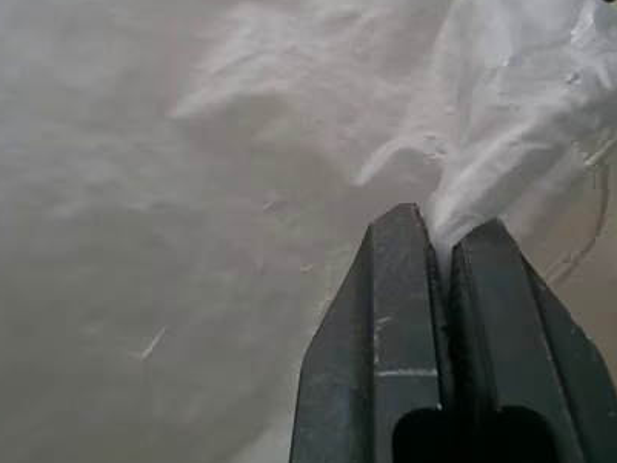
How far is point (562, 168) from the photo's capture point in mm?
92

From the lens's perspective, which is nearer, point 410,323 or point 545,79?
point 410,323

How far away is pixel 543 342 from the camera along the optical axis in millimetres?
65

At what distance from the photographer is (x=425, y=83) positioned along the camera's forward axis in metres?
0.133

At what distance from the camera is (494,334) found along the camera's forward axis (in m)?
0.065

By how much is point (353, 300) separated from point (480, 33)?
0.077 m

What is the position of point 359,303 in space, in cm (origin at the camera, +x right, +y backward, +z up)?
(0.6, -7.2, -0.8)

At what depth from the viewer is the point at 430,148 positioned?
0.122 m

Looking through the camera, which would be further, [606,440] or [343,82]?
[343,82]

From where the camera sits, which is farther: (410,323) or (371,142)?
(371,142)

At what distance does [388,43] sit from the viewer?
0.143m

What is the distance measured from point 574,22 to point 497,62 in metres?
0.017

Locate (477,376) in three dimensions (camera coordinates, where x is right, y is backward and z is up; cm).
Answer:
(1.8, -6.3, -1.5)

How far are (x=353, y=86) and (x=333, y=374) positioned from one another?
0.303ft

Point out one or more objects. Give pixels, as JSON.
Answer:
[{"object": "white drawstring bag", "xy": [160, 128]}]

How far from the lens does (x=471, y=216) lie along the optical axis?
0.084 meters

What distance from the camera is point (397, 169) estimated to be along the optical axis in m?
0.125
